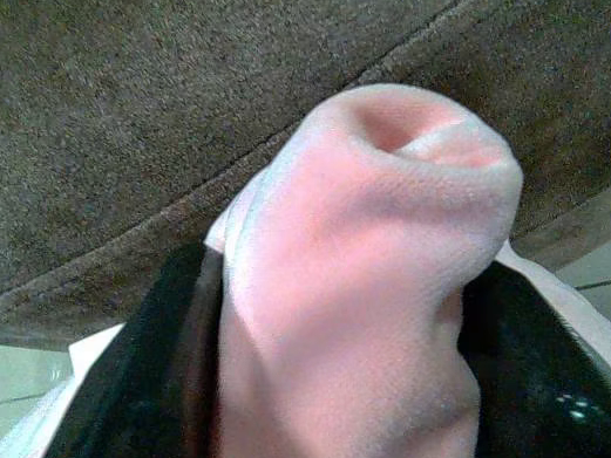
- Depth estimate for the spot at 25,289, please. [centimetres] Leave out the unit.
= 13.8
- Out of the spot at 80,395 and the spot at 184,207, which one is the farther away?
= spot at 184,207
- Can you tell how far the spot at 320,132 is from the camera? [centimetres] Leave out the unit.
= 7.5
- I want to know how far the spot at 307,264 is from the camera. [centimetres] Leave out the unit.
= 6.7
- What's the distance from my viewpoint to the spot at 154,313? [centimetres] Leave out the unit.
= 6.8
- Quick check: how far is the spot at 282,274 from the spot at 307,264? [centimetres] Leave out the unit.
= 0.4
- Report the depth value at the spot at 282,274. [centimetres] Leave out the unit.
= 6.9
